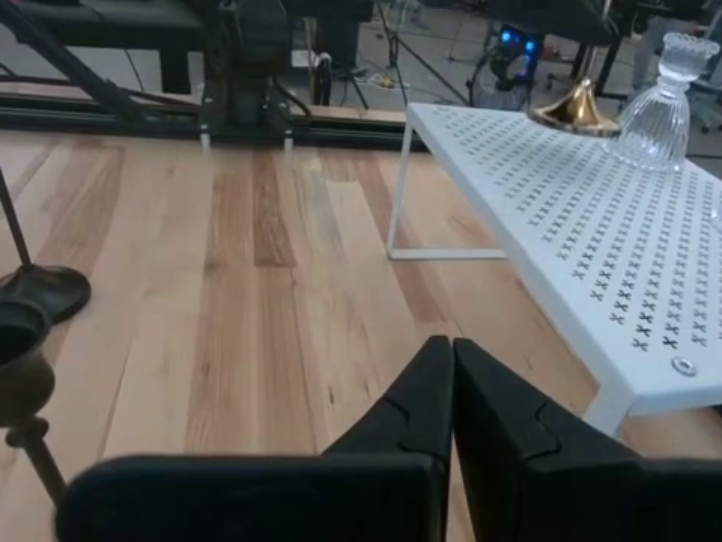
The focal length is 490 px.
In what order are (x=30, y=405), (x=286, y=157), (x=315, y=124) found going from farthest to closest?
(x=315, y=124)
(x=286, y=157)
(x=30, y=405)

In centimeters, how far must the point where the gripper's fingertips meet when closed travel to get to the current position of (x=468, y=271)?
38.8

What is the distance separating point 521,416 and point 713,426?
393 mm

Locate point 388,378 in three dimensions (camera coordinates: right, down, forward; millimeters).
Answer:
(21, 79, 358)

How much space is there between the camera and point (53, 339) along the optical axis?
359 millimetres

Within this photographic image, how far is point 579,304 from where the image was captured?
0.20 metres

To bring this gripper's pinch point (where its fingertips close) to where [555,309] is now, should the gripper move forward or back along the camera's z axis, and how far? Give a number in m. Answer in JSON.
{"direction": "forward", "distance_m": 0.103}

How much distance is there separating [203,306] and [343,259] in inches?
5.44

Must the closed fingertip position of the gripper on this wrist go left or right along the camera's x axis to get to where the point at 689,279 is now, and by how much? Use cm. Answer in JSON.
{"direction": "right", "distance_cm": 14.6}

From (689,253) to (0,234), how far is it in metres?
0.53

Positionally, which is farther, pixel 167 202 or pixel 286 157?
pixel 286 157

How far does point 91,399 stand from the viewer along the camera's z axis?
322 mm

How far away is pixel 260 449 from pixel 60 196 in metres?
0.36

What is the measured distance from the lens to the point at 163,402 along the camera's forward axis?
326 mm

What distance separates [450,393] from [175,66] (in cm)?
107.2

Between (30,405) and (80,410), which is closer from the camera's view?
(30,405)

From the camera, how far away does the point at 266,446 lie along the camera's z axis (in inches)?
12.10

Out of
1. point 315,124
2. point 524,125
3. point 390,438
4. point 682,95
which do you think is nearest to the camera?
point 390,438

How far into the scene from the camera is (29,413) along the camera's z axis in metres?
0.15

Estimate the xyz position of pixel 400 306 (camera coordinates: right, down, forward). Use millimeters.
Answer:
(36, 31, 428)

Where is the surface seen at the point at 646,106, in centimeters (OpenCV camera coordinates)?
(22.1, -12.8, 36.0)

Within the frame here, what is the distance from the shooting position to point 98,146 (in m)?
0.61

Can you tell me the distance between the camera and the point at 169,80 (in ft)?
3.28

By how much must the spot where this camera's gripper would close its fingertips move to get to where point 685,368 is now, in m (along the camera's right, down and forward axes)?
(0.104, 0.018, 0.069)

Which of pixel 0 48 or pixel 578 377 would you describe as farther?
pixel 0 48

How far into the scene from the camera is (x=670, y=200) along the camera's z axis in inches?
12.35

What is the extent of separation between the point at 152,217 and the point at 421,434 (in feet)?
1.61
